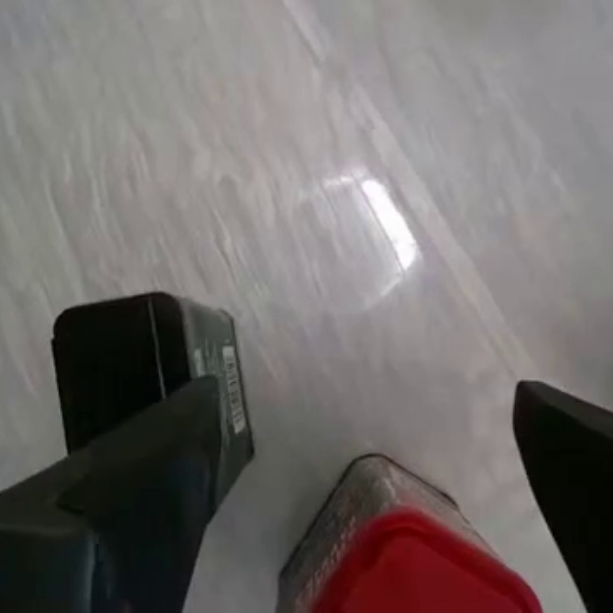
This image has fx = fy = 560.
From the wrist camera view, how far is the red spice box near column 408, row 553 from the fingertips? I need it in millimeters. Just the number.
41
